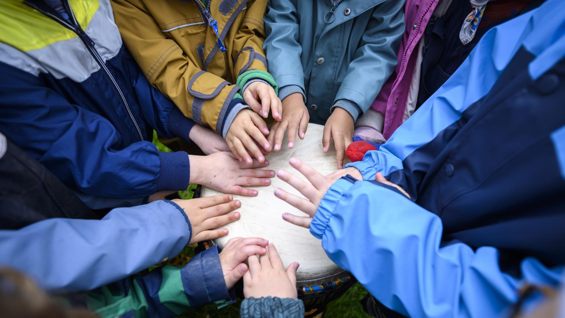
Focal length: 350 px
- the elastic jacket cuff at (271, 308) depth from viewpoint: 45.7 centimeters
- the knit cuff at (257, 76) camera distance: 64.6 centimeters
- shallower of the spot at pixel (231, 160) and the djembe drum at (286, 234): The djembe drum at (286, 234)
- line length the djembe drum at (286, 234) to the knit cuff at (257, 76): 29.6 centimeters
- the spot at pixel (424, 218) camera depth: 42.0 centimeters
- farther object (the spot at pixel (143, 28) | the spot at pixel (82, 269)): The spot at pixel (143, 28)
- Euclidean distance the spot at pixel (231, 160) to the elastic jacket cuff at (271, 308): 26.2 centimeters
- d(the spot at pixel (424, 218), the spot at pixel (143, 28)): 55.3 centimeters
